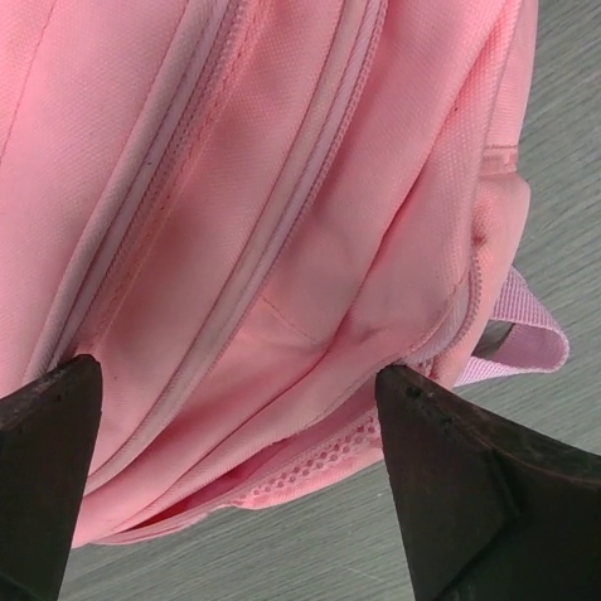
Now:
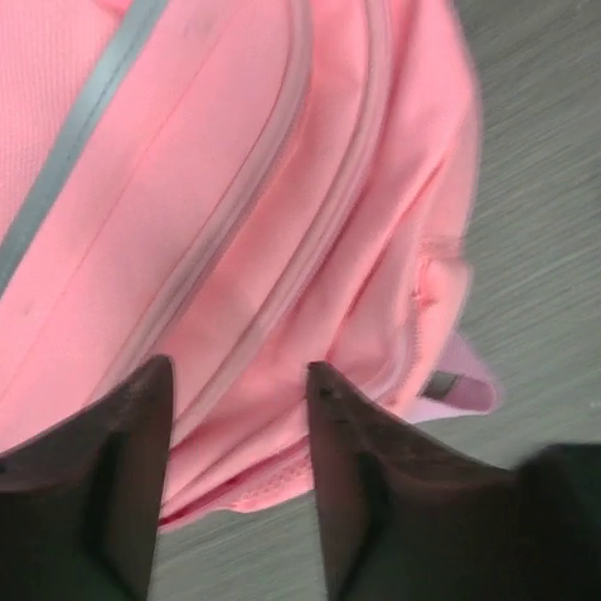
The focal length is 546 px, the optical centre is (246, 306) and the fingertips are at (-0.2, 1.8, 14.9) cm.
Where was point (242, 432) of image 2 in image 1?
[243, 414]
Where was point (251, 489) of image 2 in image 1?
[262, 482]
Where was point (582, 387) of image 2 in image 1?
out of view
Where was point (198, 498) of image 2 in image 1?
[188, 496]
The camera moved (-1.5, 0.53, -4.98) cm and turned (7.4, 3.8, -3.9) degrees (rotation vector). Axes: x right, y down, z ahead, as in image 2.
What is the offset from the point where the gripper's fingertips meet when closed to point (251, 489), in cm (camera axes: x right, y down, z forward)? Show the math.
Same point in image 1: (262, 482)
Lens distortion: small
With the camera's turn undone = (262, 482) rotated by (-7.4, -3.8, 3.9) degrees = (210, 563)
Shift in y = 563 − 489 = 74 px
Pixels from centre = 563 − 306 = 257 px
Depth = (focal length × move down − pixels from centre × move ahead) ÷ shift = (546 × 0.53 − 257 × (-4.98)) ÷ 74 = (289.38 − (-1279.86)) ÷ 74 = 1569.24 ÷ 74 = 21.2 cm
Right of the camera = (x − centre x) × depth ÷ focal length = (251 − 246) × 21.2 ÷ 546 = 0.2 cm
Down from the camera = (y − centre y) × depth ÷ focal length = (489 − 306) × 21.2 ÷ 546 = 7.1 cm
Offset = (right, down, depth) − fingertips = (0.2, 7.1, 21.2) − (-0.2, 1.8, 14.9) = (0.4, 5.3, 6.3) cm
Between the fingers? no
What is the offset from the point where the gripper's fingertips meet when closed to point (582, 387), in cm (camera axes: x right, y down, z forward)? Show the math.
Same point in image 1: out of view, so can't triangulate
Depth by eye ≈ 24.7 cm
Right of the camera ≈ 15.4 cm
Down from the camera ≈ 3.7 cm
Offset = (right, down, depth) − fingertips = (15.4, 3.7, 24.7) − (-0.2, 1.8, 14.9) = (15.6, 1.9, 9.8) cm
Between the fingers? no
